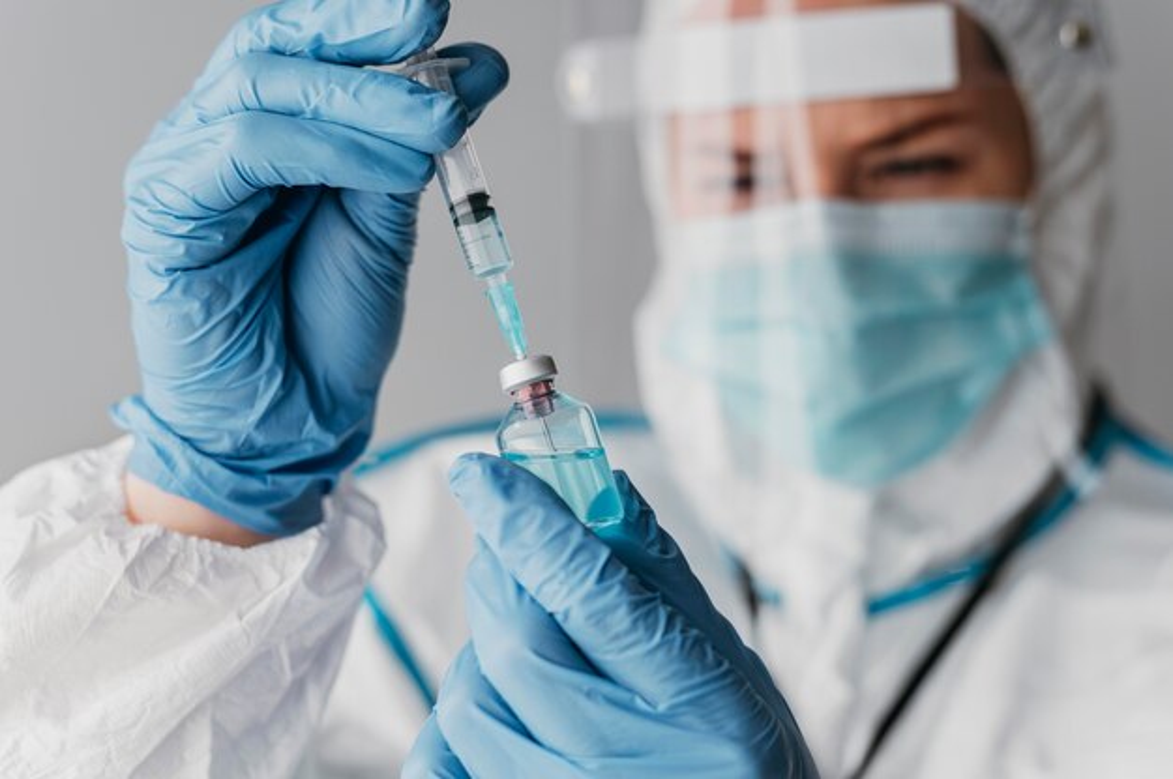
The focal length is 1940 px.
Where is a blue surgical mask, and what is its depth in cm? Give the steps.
Location: (859, 326)
Edges: (664, 345), (1046, 311)
Apparent size = √((1046 − 664)² + (345 − 311)²) = 384 px
True size ≈ 14.2 cm
Depth = focal length × true size / apparent size = 1940 × 14.2 / 384 = 71.7 cm
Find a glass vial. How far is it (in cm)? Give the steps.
Location: (557, 440)
Edges: (510, 364), (608, 525)
Apparent size = √((608 − 510)² + (525 − 364)²) = 188 px
True size ≈ 4.4 cm
Depth = focal length × true size / apparent size = 1940 × 4.4 / 188 = 45.4 cm
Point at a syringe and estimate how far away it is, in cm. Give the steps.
Location: (475, 214)
Edges: (422, 53), (523, 356)
Apparent size = √((523 − 422)² + (356 − 53)²) = 319 px
True size ≈ 7.6 cm
Depth = focal length × true size / apparent size = 1940 × 7.6 / 319 = 46.2 cm
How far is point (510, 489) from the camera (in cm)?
44.5
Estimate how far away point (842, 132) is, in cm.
70.1
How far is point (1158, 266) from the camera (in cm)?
93.1
